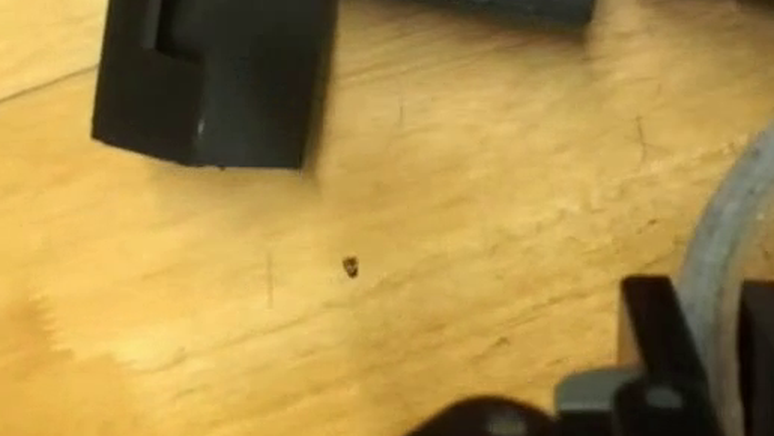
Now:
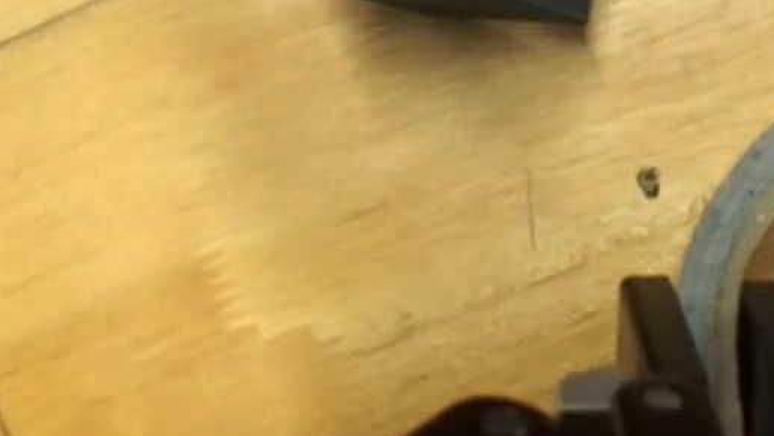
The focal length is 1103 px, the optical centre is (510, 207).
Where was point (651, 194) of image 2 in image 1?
[352, 274]
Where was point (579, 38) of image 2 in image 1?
[304, 168]
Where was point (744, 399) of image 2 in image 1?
on the gripper
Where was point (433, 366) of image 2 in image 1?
[198, 383]
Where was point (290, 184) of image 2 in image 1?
[102, 252]
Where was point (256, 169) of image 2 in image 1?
[77, 240]
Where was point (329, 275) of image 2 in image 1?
[127, 318]
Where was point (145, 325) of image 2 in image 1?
out of view
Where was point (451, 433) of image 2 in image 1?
on the gripper
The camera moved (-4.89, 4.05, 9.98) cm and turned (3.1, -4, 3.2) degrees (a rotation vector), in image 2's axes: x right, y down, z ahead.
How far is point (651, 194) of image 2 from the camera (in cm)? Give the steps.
In image 1: (352, 274)
Lens distortion: small
With the camera's turn undone = (352, 274) rotated by (-3.1, 4, -3.2) degrees = (435, 340)
Shift in x = 435 - 651 = -216 px
Pixels from centre = 435 - 510 = -75 px
Depth = (focal length * move right - pixels from centre * move ahead) / shift = (1103 * (-4.89) - (-75) * 9.98) / (-216) = (-5393.67 - (-748.5)) / (-216) = -4645.17 / (-216) = 21.5 cm
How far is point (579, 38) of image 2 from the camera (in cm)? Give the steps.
In image 1: (304, 168)
Lens distortion: small
With the camera's turn undone = (304, 168) rotated by (-3.1, 4, -3.2) degrees = (383, 237)
Shift in y = 237 - 38 = 199 px
Pixels from centre = 237 - 207 = 30 px
Depth = (focal length * move down - pixels from centre * move ahead) / shift = (1103 * 4.05 - 30 * 9.98) / 199 = (4467.15 - 299.4) / 199 = 4167.75 / 199 = 20.9 cm
